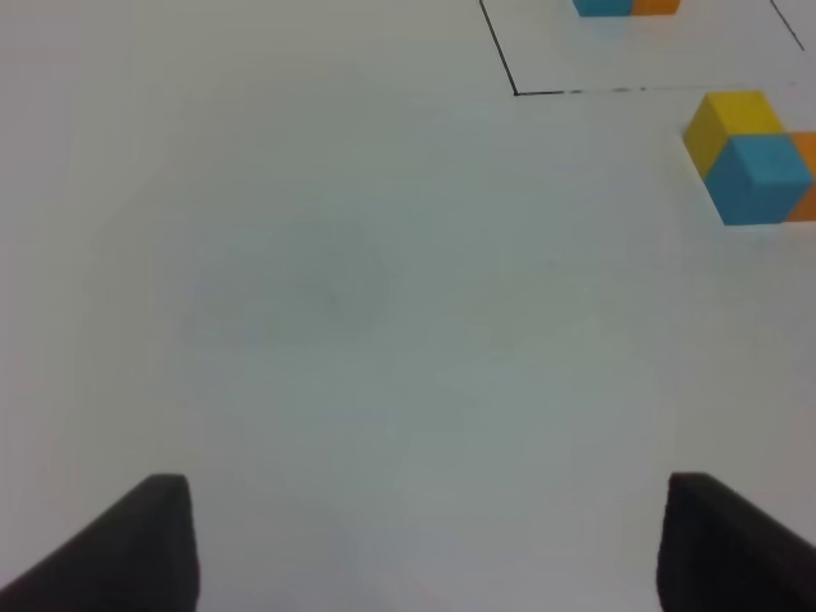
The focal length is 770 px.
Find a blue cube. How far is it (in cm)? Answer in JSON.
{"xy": [760, 177], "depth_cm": 45.2}
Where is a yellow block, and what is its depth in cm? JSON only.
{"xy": [727, 114], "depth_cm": 48.5}
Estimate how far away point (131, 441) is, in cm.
34.9
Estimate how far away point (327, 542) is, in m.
0.33
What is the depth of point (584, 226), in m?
0.46
